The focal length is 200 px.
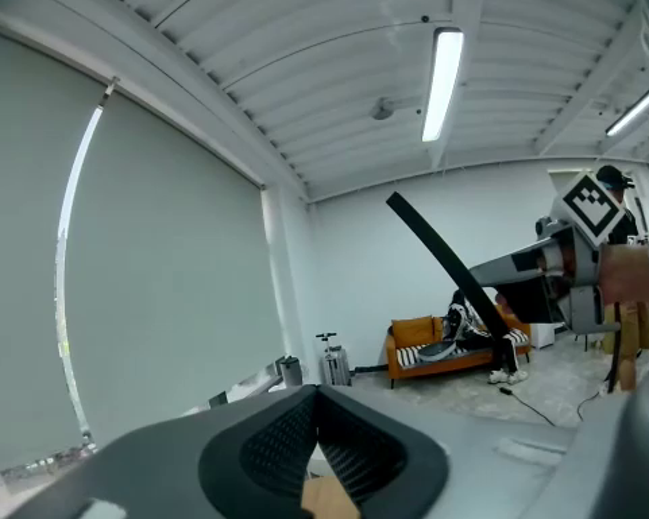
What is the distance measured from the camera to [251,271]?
1808 millimetres

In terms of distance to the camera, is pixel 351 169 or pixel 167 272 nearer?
pixel 167 272

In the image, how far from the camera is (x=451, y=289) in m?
2.671

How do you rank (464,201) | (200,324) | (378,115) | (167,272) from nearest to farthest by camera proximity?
(167,272) → (200,324) → (378,115) → (464,201)

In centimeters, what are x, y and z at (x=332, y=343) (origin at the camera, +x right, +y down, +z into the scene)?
(12.3, 123.3, 283.3)

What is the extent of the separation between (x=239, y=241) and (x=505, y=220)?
145.11 inches

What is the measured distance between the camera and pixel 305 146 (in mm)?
2325

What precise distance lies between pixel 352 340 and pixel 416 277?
1.337m

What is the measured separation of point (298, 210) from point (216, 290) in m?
1.825

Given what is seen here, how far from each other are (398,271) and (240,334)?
91.18 inches

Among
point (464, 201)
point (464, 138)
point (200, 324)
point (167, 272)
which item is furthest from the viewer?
point (464, 201)

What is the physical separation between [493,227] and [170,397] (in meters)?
4.058

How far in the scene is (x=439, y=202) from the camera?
290.4cm

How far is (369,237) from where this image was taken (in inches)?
121.42

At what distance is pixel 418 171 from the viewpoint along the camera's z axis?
285.7 cm

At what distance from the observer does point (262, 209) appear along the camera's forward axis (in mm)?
2305

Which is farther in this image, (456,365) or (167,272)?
(456,365)

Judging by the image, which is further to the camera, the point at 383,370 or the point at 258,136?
the point at 383,370

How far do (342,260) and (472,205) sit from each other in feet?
7.323

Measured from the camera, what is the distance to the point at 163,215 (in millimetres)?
1055

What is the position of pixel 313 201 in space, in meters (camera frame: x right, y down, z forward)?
(-0.169, -0.926, 3.225)

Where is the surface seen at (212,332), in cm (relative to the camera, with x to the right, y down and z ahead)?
(-74.5, 46.6, 118.3)

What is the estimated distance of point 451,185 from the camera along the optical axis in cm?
289.4
